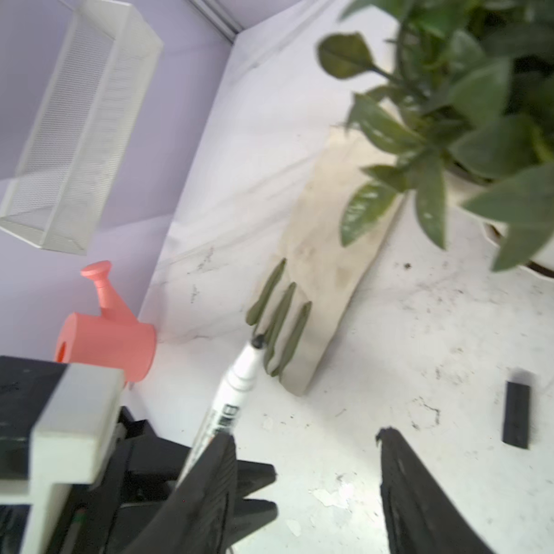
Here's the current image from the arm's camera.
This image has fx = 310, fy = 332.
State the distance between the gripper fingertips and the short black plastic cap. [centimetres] about 16.0 centimetres
